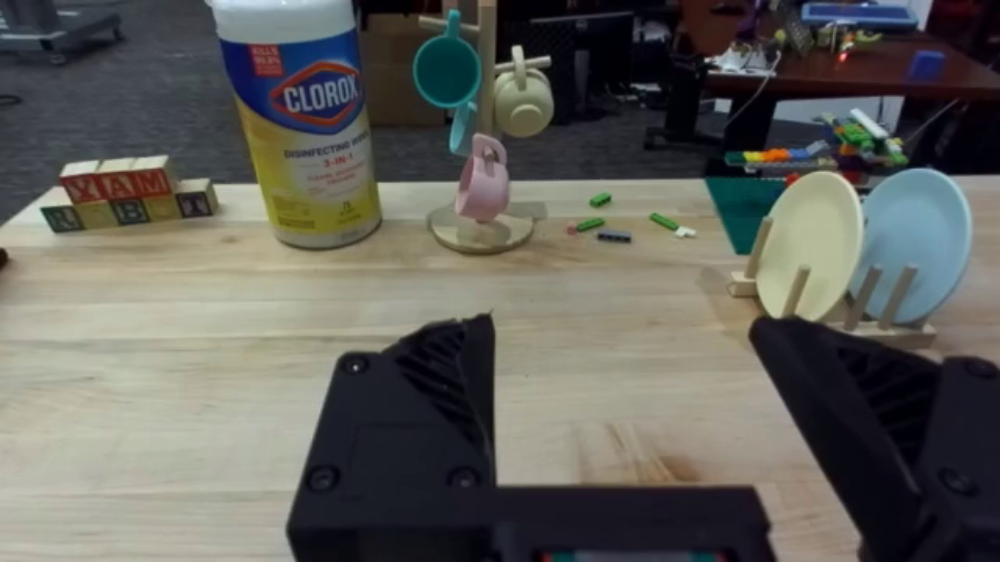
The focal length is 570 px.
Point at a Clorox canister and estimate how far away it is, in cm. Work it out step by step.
Position in the image: (300, 116)
Edges: (244, 130), (364, 105)
Apparent size = √((364 − 244)² + (130 − 105)²) = 123 px
Actual size ≈ 10.4 cm
Distance from the camera = focal length × actual size / apparent size = 570 × 10.4 / 123 = 48.2 cm
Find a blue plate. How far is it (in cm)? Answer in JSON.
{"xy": [917, 241], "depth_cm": 40.9}
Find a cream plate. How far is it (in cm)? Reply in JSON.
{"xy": [808, 245], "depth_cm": 41.9}
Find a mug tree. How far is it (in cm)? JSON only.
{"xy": [488, 78], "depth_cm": 48.8}
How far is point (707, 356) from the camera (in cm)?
42.4
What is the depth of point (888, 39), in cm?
155.6
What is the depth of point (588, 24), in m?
2.919
